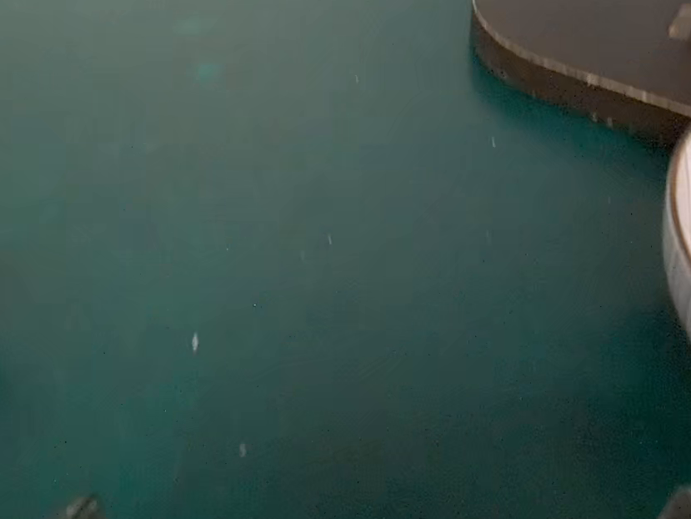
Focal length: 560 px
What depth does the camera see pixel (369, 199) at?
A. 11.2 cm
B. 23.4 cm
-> B
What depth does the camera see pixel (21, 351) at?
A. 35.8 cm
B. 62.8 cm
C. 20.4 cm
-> C
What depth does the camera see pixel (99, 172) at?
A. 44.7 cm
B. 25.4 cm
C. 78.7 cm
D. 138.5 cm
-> B
